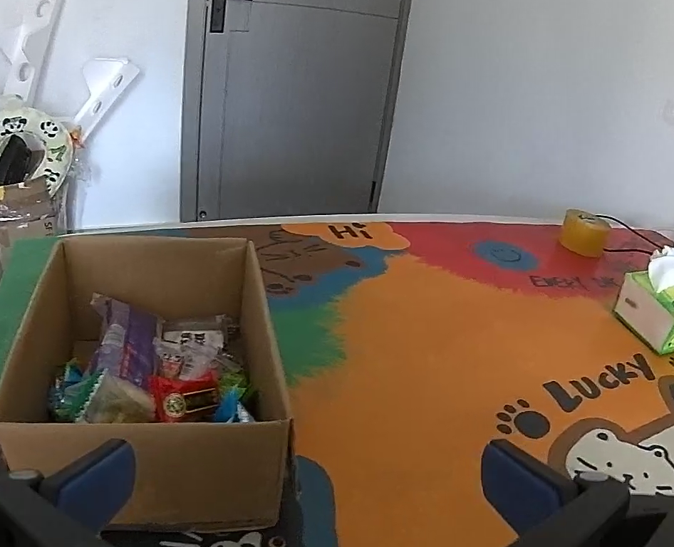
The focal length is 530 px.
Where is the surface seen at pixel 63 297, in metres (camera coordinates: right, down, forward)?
(-0.209, 0.015, 0.368)

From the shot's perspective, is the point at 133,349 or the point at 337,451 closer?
the point at 133,349

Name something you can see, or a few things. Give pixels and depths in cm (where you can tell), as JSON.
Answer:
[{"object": "open cardboard box", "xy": [144, 454]}, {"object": "yellow tape roll", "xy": [586, 231], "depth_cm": 75.2}, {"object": "green tissue box", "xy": [667, 310], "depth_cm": 52.0}]

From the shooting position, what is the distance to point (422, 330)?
0.52m

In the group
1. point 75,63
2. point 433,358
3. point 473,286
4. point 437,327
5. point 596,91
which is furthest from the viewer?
point 75,63

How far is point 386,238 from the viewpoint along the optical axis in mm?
697

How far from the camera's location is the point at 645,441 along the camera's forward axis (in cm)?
40.4

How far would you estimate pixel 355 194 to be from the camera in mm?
2346

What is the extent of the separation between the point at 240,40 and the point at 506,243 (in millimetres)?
1501

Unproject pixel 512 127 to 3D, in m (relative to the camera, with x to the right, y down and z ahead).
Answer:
(0.525, -0.443, 1.487)

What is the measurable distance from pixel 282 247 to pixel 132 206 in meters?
1.57

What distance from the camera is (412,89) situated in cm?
201.3

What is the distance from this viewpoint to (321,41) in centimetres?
194.9

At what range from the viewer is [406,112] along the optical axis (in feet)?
6.82

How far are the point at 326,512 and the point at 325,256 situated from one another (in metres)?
0.36

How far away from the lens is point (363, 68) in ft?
6.77

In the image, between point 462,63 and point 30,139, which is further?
point 462,63

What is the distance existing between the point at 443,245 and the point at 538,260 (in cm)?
14.3
